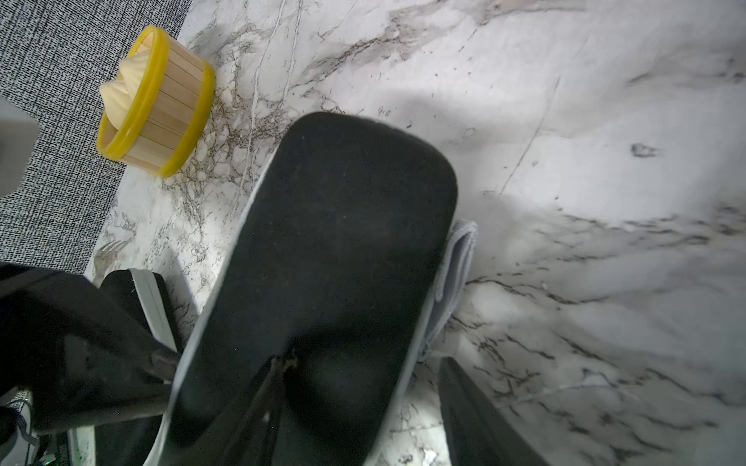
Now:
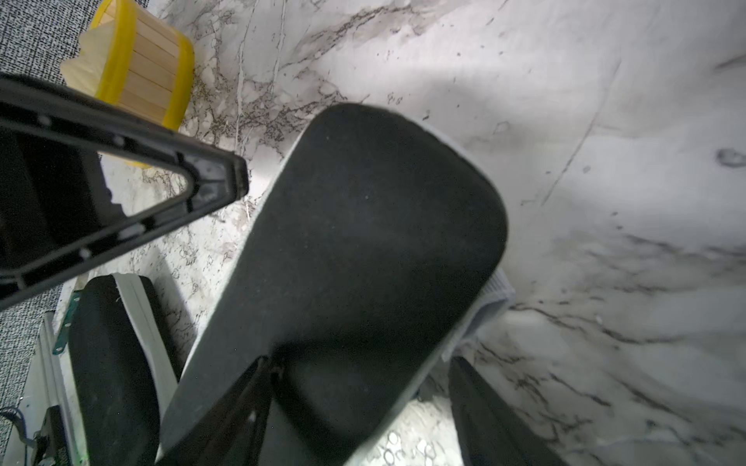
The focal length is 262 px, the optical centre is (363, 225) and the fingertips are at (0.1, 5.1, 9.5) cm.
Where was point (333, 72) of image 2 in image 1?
[334, 91]
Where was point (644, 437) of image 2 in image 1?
[580, 383]
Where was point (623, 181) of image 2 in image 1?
[563, 171]
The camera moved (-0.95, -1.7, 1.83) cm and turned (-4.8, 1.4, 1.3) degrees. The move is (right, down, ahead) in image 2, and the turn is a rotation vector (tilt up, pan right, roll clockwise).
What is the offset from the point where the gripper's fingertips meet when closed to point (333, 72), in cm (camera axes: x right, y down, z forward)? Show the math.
Same point in image 1: (334, 91)
Lens distortion: small
Without the rotation = (334, 91) rotated by (4.8, -1.4, -1.3) degrees = (322, 62)
Shift in x = 322 - 333 = -11 px
Pixels from centre = 322 - 363 = -41 px
Depth = (focal length · move right - pixels from centre · move ahead) / shift = (262 · (-0.95) - (-41) · 1.83) / (-11) = (-248.9 - (-75.03)) / (-11) = -173.87 / (-11) = 15.8 cm
Right of the camera ≈ -1.8 cm
Down from the camera ≈ -8.6 cm
Offset = (right, down, depth) - fingertips = (-1.8, -8.6, 15.8) - (0.1, 5.1, 9.5) = (-1.9, -13.7, 6.3) cm
Is that point where the fingertips would close? no
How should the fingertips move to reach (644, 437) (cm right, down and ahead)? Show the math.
Same point in image 1: (580, 383)
Lens distortion: small
Without the rotation = (580, 383) rotated by (4.8, -1.4, -1.3) degrees = (563, 347)
Shift in y = 347 - 437 = -90 px
Pixels from centre = 347 - 225 = 122 px
Depth = (focal length · move down - pixels from centre · move ahead) / shift = (262 · (-1.7) - 122 · 1.83) / (-90) = (-445.4 - 223.26) / (-90) = -668.66 / (-90) = 7.4 cm
Right of the camera ≈ 8.0 cm
Down from the camera ≈ 5.6 cm
Offset = (right, down, depth) - fingertips = (8.0, 5.6, 7.4) - (0.1, 5.1, 9.5) = (7.9, 0.5, -2.1) cm
Is that point where the fingertips would close? no
